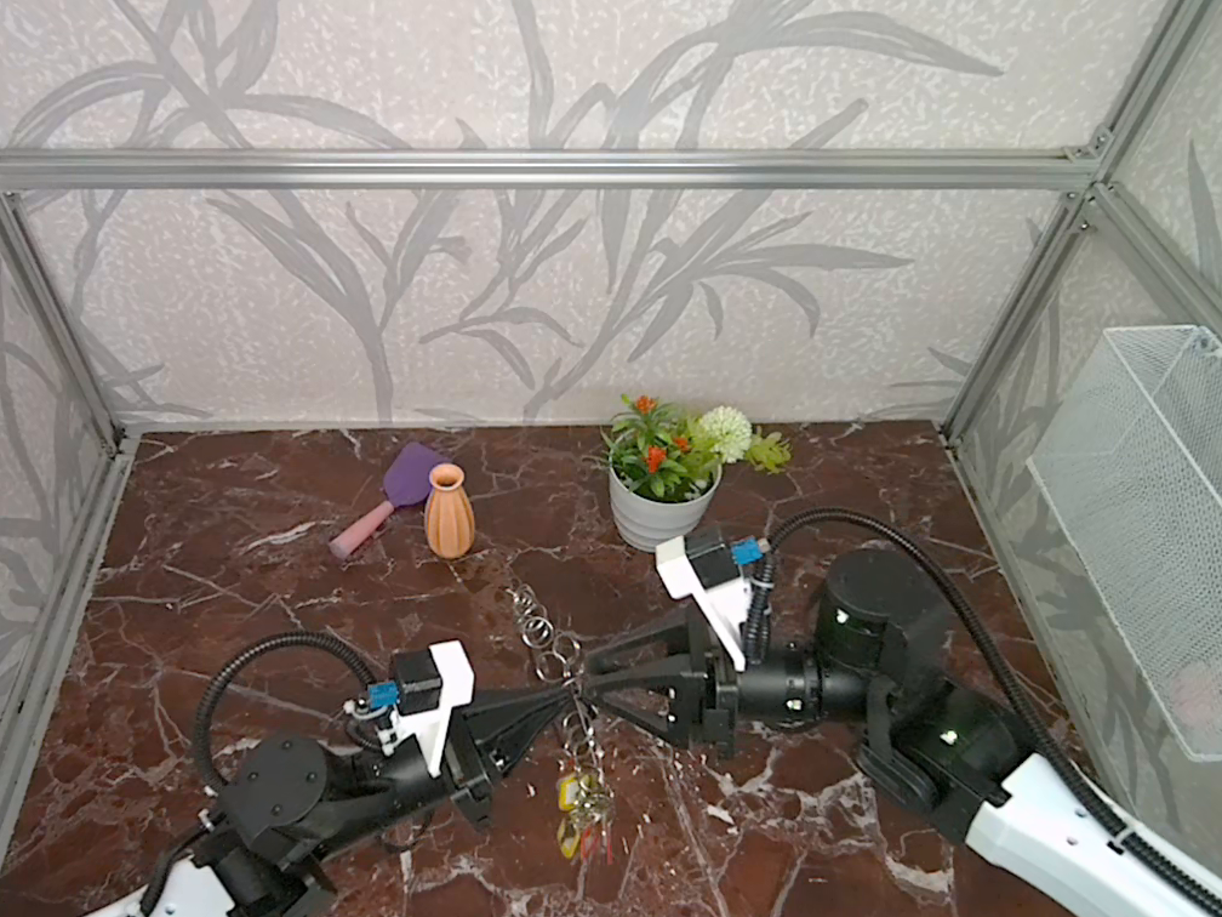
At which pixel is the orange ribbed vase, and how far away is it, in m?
(450, 523), 1.034 m
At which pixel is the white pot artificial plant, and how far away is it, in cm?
(663, 467), 98.8 cm
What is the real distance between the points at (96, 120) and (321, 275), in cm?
28.4
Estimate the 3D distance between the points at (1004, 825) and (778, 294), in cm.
76.9
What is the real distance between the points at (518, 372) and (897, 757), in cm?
77.7
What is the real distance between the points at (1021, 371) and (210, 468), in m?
1.065
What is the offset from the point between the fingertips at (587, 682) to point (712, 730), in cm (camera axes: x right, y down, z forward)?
7.6, 2.2, -4.8
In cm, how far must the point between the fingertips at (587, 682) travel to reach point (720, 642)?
10.1
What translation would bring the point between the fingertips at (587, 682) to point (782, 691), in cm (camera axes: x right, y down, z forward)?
12.4, -0.1, -4.0
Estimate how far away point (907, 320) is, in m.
1.145
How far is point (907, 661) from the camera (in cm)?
52.6
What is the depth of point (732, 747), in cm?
57.6
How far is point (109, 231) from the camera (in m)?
1.034
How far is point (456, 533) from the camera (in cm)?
104.8
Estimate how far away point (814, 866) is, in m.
0.863
